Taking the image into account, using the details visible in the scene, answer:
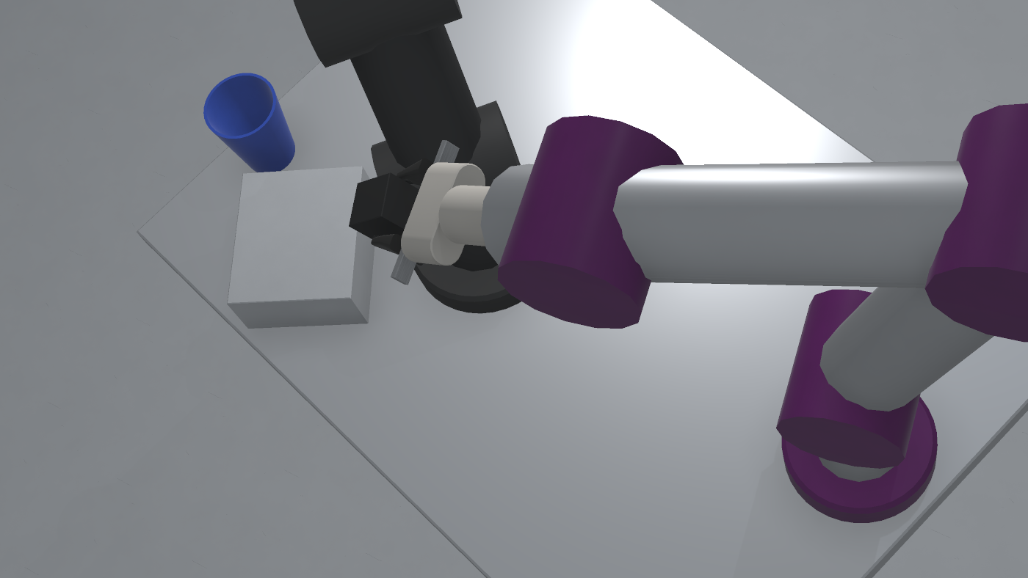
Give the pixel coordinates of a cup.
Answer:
[244,114]

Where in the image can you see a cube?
[382,205]

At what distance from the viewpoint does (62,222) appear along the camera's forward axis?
2510 millimetres

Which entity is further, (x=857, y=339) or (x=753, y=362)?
(x=753, y=362)

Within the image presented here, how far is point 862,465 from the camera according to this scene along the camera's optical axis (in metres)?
1.332

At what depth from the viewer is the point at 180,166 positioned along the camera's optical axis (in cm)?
250.9

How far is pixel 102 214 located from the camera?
2501 millimetres

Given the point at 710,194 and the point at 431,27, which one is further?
the point at 431,27

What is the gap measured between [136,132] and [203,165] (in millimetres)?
132

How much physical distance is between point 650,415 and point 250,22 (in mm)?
1302

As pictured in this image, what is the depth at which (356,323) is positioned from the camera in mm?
1621

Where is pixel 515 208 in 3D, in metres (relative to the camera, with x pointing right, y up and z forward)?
(0.001, 0.054, 1.131)

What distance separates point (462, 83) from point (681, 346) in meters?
0.322

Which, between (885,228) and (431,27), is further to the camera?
(431,27)

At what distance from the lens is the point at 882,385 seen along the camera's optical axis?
120.9cm

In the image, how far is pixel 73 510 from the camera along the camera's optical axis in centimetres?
230.9

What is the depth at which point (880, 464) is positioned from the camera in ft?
4.321

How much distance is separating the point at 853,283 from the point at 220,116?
82.3 cm

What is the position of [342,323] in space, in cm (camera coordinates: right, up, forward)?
(-16.5, -3.3, 162.2)
